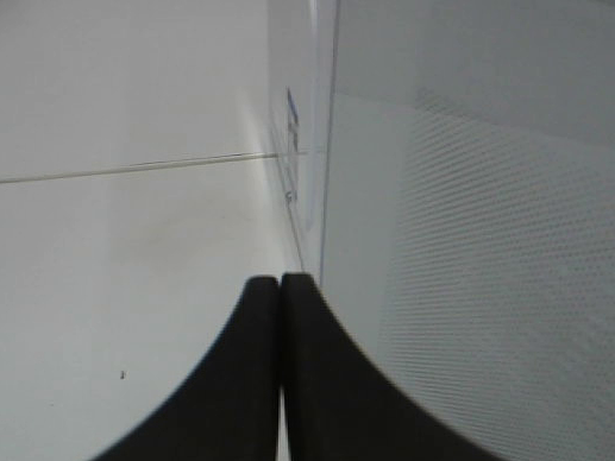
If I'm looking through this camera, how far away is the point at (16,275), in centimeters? 41.7 cm
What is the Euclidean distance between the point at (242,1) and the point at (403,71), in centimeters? 70.2 cm
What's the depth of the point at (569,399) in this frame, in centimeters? 19.7 cm
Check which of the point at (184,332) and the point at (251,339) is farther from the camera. The point at (184,332)
